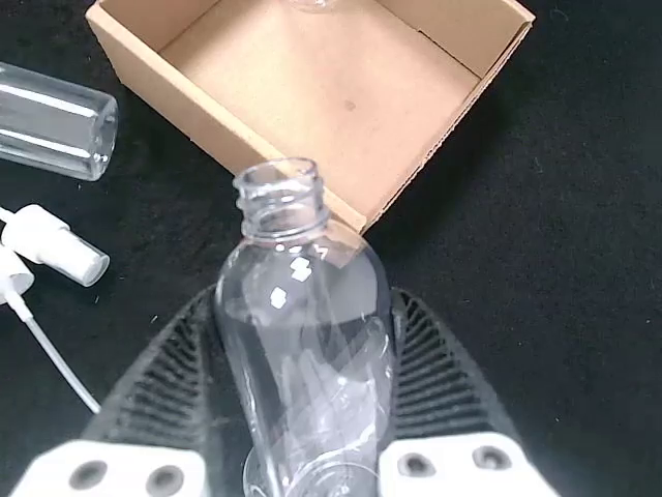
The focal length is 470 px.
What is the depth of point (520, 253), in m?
0.258
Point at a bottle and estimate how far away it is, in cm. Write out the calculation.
Pixel: (302, 305)
Edges: (218, 327), (391, 327)
Size in the image = 391 - 218 = 173 px
Real size: about 4.3 cm
Distance from the camera = focal length * real size / size in the image = 470 * 4.3 / 173 = 11.7 cm
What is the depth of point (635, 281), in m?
0.262
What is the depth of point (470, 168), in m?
0.269
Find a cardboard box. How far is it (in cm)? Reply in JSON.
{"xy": [359, 88], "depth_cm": 27.8}
